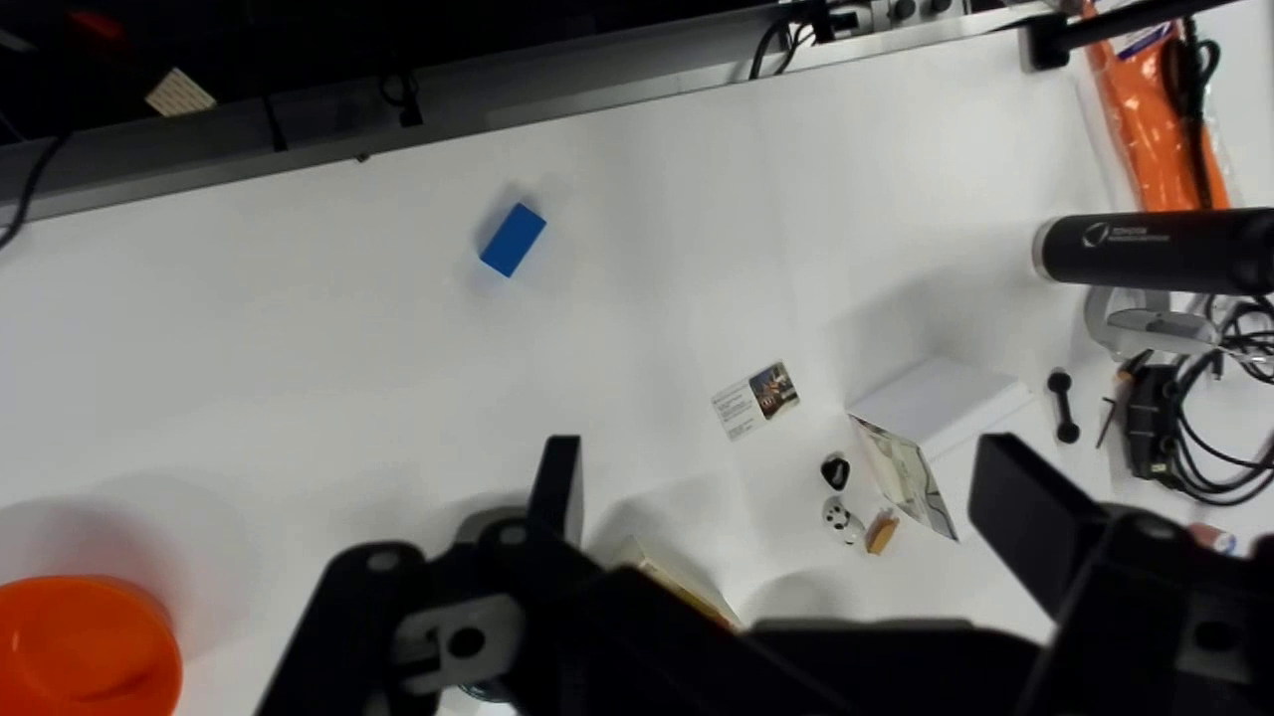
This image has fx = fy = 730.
If the card at (758,399) were nudged slightly to the left from the camera's view, would the card at (758,399) and the blue block at (515,237) end up closer together or further apart? Closer together
Suppose the card at (758,399) gets packed so it sits right over the blue block at (515,237). In the photo, does the card at (758,399) move right or left? Left
